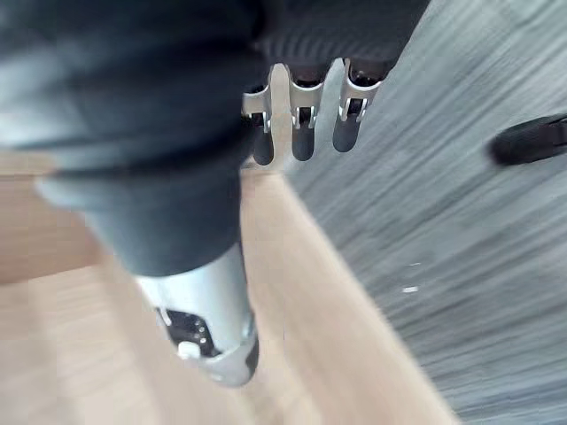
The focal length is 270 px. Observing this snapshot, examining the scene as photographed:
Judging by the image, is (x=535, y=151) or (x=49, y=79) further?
(x=535, y=151)

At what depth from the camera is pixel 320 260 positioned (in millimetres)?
724

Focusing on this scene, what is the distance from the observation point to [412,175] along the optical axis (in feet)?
1.949

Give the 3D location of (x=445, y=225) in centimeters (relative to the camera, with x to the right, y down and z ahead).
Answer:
(36.2, 0.4, 57.0)

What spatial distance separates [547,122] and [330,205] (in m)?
0.447

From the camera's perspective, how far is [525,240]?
485 mm

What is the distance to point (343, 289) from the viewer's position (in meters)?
0.693

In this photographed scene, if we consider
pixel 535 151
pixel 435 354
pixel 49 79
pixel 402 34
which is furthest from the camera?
pixel 435 354

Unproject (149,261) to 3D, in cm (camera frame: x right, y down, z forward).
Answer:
(-2.9, 0.9, 6.2)

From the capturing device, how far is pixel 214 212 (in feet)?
0.198

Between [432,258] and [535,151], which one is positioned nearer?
[535,151]

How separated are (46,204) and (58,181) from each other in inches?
20.24

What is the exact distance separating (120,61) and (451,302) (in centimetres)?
71.3

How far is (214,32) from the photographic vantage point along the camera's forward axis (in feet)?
0.138

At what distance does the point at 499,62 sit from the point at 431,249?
1.212ft

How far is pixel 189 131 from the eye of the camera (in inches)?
1.81

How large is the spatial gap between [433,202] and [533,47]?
0.302 m

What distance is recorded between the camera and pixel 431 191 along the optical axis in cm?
57.6

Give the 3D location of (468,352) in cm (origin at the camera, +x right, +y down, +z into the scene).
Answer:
(42.2, 28.3, 58.1)

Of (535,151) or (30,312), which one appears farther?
(30,312)

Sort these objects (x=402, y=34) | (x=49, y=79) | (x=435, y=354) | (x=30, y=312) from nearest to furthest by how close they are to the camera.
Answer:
(x=49, y=79), (x=402, y=34), (x=30, y=312), (x=435, y=354)

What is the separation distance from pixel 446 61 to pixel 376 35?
0.616m

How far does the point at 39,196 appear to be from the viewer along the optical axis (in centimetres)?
41.8
